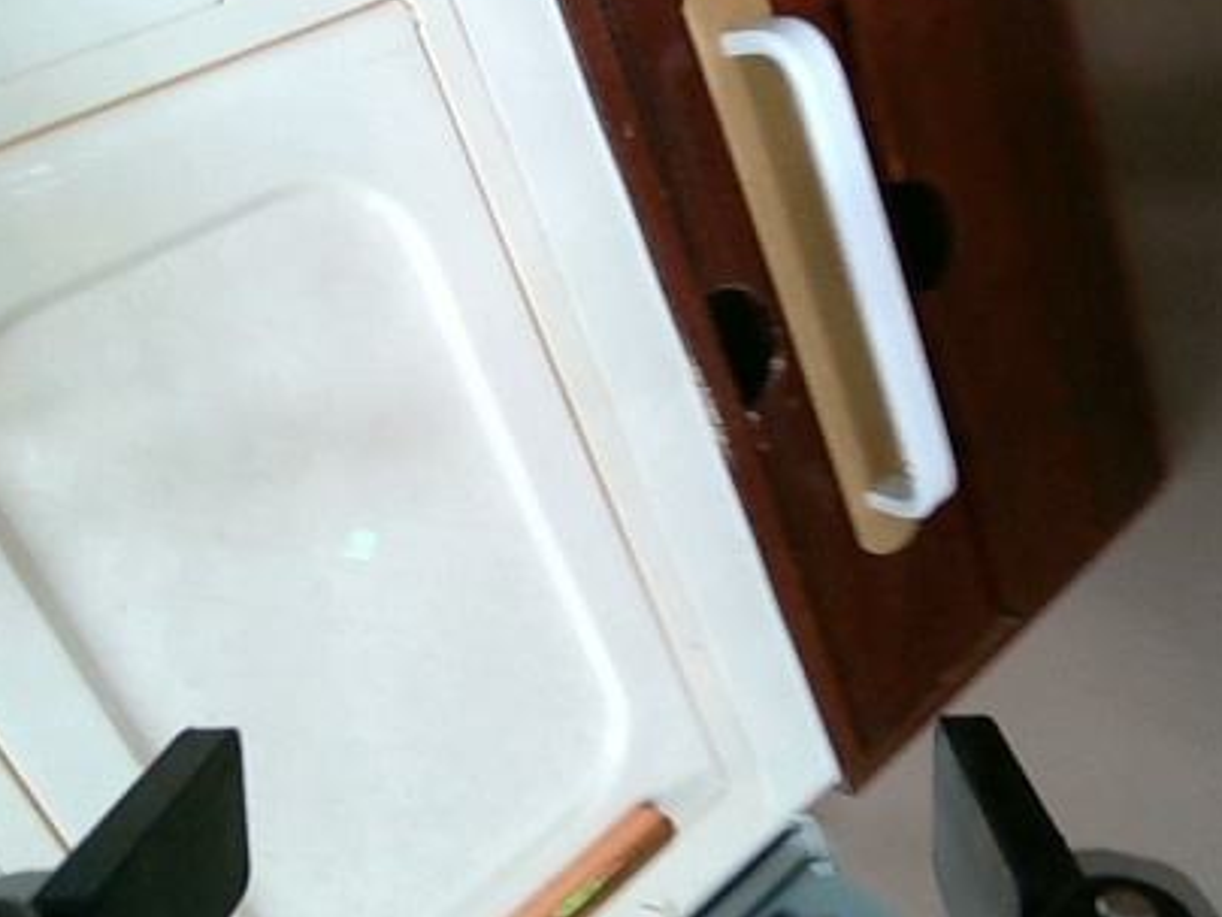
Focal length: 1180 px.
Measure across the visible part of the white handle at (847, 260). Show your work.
True size ≈ 16.3 cm
Opposite edges: (770, 18), (928, 515)
Size in the image = √((928 − 770)² + (515 − 18)²) = 522 px
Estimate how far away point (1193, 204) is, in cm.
43.5
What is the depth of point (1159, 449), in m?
0.497
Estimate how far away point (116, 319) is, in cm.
25.9
